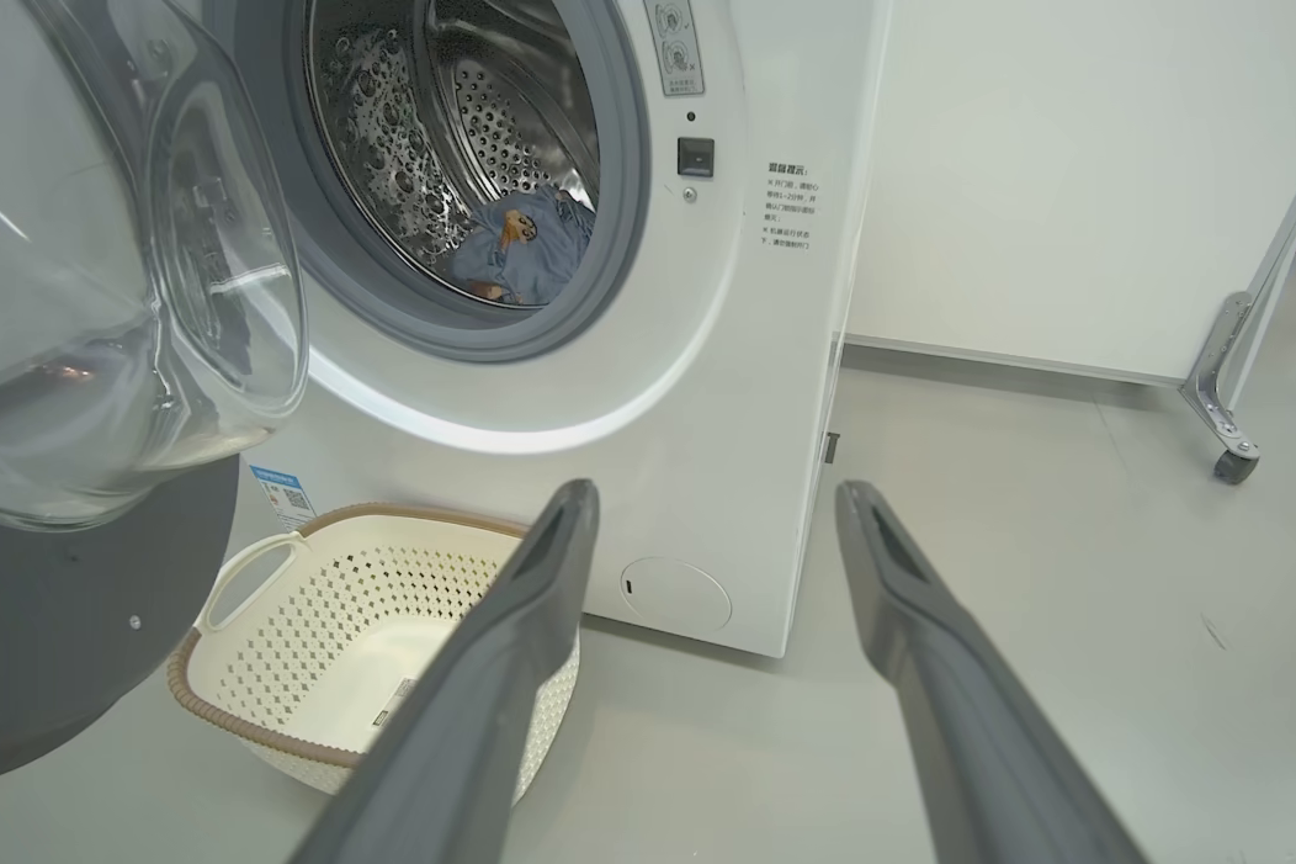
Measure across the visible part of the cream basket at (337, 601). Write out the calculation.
Actual span ≈ 23.8 cm
Endpoints: (238, 736), (407, 508)
Span in the image = √((407 - 238)² + (736 - 508)²) = 284 px
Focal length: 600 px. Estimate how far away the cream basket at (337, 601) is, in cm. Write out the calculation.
Distance = focal length × actual span / span in the image = 600 × 23.8 / 284 = 50.3 cm
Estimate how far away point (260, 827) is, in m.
0.485
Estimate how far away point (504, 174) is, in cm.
62.9
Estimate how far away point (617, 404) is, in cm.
47.8
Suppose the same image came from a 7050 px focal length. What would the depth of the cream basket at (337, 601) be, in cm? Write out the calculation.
Distance = focal length × actual span / span in the image = 7050 × 23.8 / 284 = 590.8 cm
